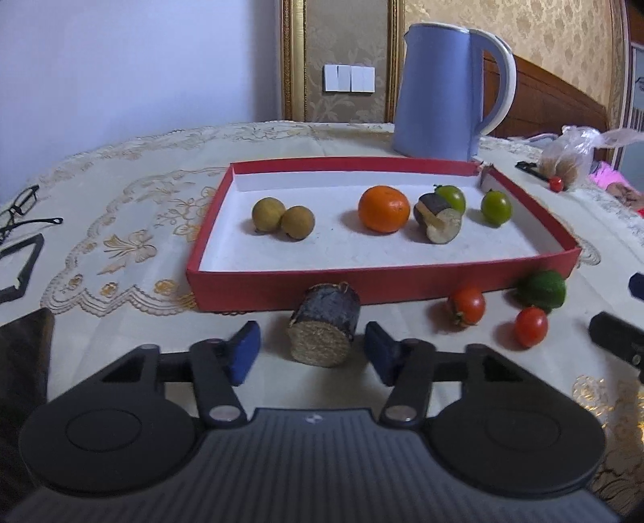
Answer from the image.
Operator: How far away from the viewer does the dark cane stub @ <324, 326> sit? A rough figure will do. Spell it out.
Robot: Fourteen centimetres.
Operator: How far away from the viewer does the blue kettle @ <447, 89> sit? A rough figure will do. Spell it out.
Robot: Thirty-six centimetres.
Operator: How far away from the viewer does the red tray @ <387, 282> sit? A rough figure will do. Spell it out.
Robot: Seventeen centimetres.
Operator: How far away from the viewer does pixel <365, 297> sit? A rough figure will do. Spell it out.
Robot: Eighteen centimetres.
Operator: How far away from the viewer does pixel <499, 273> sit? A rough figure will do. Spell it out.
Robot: Eighteen centimetres.
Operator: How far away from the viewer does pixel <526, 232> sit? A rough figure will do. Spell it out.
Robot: Twenty-six centimetres.
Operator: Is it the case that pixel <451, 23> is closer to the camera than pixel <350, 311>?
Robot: No.
